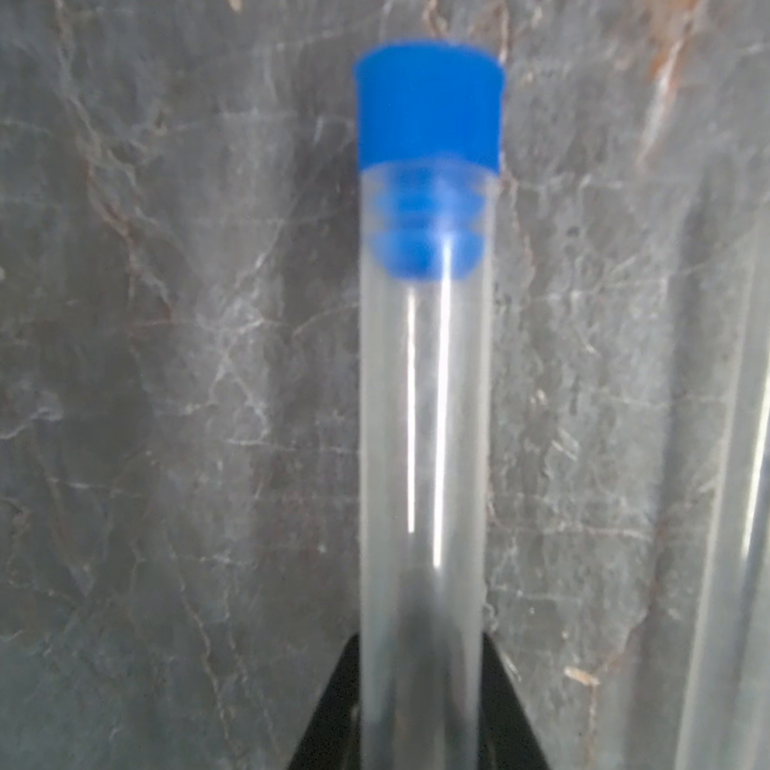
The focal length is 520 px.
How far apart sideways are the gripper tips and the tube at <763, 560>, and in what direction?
Best guess: 56 millimetres to the right.

